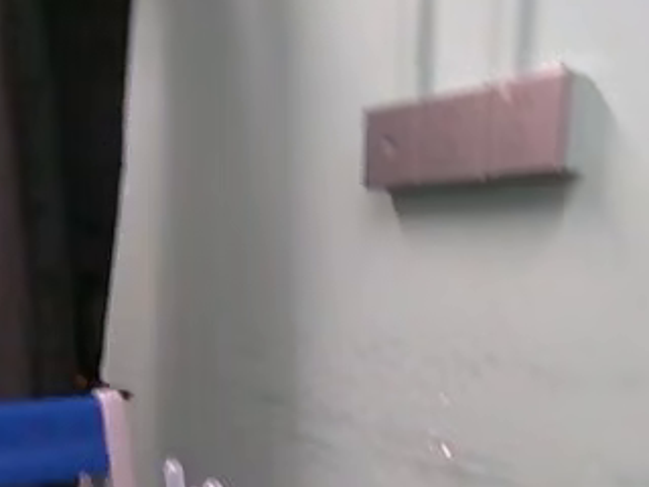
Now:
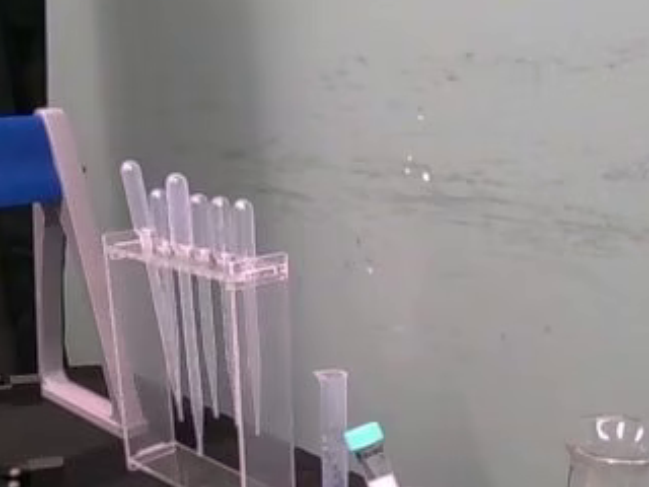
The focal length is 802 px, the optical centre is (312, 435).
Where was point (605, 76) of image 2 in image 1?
[613, 394]
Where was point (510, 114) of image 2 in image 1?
[526, 412]
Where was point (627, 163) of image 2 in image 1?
[634, 474]
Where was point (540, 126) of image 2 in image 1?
[554, 427]
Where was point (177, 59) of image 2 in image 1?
[227, 309]
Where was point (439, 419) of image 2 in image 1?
out of view
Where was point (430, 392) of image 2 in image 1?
out of view
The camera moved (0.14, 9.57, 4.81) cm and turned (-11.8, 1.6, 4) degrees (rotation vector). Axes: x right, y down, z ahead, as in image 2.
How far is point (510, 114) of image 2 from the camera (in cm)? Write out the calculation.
In image 1: (526, 412)
Lens distortion: small
With the camera's turn undone = (526, 412) rotated by (11.8, -1.6, -4) degrees = (500, 230)
Disparity in y = 230 - 114 = 116 px
Pixels from centre = 230 - 435 = -205 px
Depth = (focal length * move down - pixels from centre * move ahead) / disparity = (802 * 9.57 - (-205) * 4.81) / 116 = (7675.14 - (-986.05)) / 116 = 8661.19 / 116 = 74.7 cm
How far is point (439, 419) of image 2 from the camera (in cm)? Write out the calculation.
In image 1: out of view, so can't triangulate
Depth ≈ 92.2 cm
